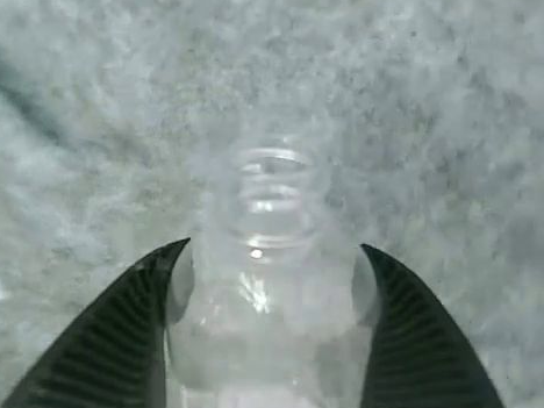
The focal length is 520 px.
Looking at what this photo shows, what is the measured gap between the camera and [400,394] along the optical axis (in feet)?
0.28

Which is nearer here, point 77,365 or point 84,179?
point 77,365

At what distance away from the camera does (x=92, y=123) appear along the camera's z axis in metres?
0.14

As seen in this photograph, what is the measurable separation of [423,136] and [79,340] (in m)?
0.10

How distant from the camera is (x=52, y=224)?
0.523 feet

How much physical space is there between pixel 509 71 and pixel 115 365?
0.372ft

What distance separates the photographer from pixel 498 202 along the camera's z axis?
0.486 feet

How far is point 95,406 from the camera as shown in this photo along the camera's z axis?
0.08 metres

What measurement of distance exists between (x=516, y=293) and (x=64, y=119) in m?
0.14

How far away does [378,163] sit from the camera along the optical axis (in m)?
0.15

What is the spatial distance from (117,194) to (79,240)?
0.80 inches

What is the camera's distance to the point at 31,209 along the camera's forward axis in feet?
0.52

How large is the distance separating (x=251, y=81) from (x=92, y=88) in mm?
43

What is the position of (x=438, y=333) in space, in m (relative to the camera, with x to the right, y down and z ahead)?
(0.032, 0.024, 0.101)

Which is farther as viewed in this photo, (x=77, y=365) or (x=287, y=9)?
(x=287, y=9)

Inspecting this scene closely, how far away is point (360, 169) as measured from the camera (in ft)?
0.48

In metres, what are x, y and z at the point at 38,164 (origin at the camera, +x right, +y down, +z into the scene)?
(-0.067, -0.011, 0.151)

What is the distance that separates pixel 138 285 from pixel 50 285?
69 millimetres

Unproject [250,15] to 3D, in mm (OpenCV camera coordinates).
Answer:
(-5, -47, 130)

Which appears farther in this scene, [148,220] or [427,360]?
[148,220]

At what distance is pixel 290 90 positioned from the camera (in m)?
0.14
